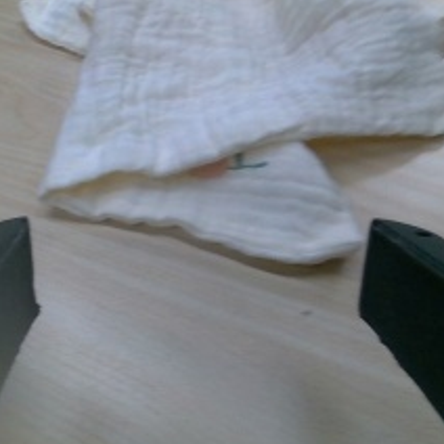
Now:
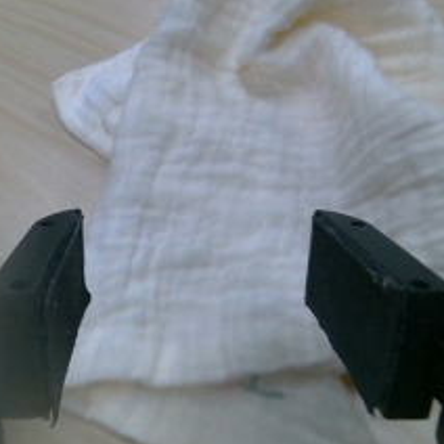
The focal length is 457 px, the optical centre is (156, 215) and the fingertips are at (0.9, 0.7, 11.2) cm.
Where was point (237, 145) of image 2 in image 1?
[197, 18]
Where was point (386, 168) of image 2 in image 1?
[318, 6]
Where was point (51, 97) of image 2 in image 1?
[17, 14]
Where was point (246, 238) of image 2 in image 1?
[215, 76]
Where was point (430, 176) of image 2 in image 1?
[351, 5]
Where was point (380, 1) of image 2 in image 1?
out of view
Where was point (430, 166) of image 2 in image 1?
out of view
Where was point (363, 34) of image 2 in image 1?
out of view
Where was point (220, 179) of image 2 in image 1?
[188, 38]
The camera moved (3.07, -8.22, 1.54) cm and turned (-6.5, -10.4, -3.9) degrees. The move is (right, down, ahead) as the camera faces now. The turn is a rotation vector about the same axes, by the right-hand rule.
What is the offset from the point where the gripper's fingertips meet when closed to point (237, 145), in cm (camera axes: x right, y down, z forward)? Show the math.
Same point in image 1: (197, 18)
Lens distortion: small
With the camera's turn undone = (197, 18) rotated by (6.5, 10.4, 3.9) degrees = (305, -49)
Disparity in y = -49 - 145 = -194 px
Pixels from centre = -49 - 215 = -264 px
Depth = (focal length * move down - pixels from centre * move ahead) / disparity = (457 * (-8.22) - (-264) * 1.54) / (-194) = (-3756.54 - (-406.56)) / (-194) = -3349.98 / (-194) = 17.3 cm
Right of the camera = (x - centre x) * depth / focal length = (237 - 156) * 17.3 / 457 = 3.1 cm
Down from the camera = (y - centre y) * depth / focal length = (145 - 215) * 17.3 / 457 = -2.6 cm
Offset = (right, down, depth) - fingertips = (3.1, -2.6, 17.3) - (0.9, 0.7, 11.2) = (2.2, -3.3, 6.1) cm
Would the fingertips close on that exact spot? no
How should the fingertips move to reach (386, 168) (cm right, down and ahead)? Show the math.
Same point in image 1: (318, 6)
Lens distortion: small
With the camera's turn undone = (318, 6) rotated by (6.5, 10.4, 3.9) degrees = (452, -68)
Disparity in y = -68 - 168 = -236 px
Pixels from centre = -68 - 215 = -283 px
Depth = (focal length * move down - pixels from centre * move ahead) / disparity = (457 * (-8.22) - (-283) * 1.54) / (-236) = (-3756.54 - (-435.82)) / (-236) = -3320.72 / (-236) = 14.1 cm
Right of the camera = (x - centre x) * depth / focal length = (386 - 156) * 14.1 / 457 = 7.1 cm
Down from the camera = (y - centre y) * depth / focal length = (168 - 215) * 14.1 / 457 = -1.5 cm
Offset = (right, down, depth) - fingertips = (7.1, -1.5, 14.1) - (0.9, 0.7, 11.2) = (6.2, -2.2, 2.9) cm
Would the fingertips close on that exact spot? no
